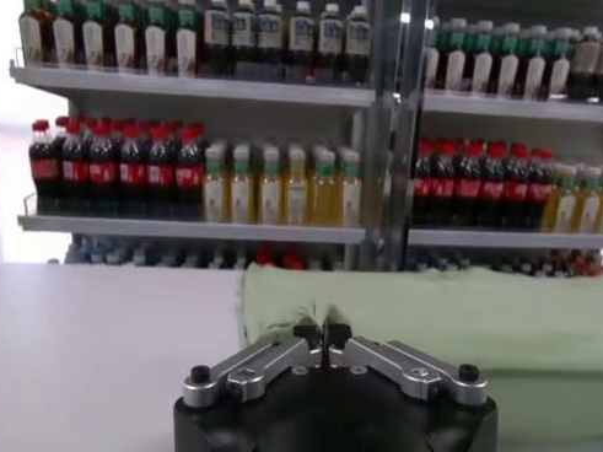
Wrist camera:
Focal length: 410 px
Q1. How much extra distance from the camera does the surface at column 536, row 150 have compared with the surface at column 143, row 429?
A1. about 91.7 centimetres

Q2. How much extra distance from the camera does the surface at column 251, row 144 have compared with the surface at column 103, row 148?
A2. about 19.6 centimetres

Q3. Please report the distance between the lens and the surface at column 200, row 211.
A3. about 108.0 centimetres

